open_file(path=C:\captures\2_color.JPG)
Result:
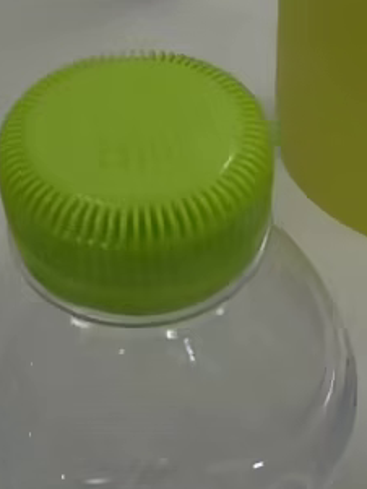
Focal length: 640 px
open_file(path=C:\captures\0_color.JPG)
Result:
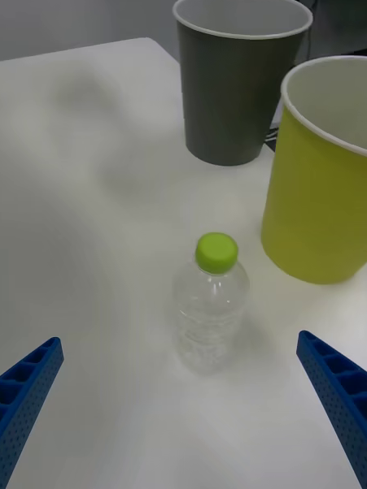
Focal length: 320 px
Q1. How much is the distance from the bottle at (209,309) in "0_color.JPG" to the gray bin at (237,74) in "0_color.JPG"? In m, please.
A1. Roughly 0.370 metres.

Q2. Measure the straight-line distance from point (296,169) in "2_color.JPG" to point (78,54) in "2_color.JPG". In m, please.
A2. Roughly 0.169 metres.

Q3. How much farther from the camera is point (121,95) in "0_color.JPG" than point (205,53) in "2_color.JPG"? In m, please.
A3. 0.375 metres.

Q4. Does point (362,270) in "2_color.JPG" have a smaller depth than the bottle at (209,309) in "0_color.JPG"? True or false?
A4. False.

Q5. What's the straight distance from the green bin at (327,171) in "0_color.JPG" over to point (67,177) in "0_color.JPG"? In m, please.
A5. Roughly 0.453 metres.

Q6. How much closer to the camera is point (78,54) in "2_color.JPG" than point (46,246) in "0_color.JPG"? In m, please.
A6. 0.079 metres.

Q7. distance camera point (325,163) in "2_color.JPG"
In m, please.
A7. Roughly 0.307 metres.

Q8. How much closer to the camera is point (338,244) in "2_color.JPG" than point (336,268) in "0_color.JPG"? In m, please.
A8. 0.101 metres.

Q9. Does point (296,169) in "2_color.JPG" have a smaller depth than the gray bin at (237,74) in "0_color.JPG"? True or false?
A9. True.

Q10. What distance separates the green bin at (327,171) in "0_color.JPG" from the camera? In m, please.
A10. Roughly 0.308 metres.

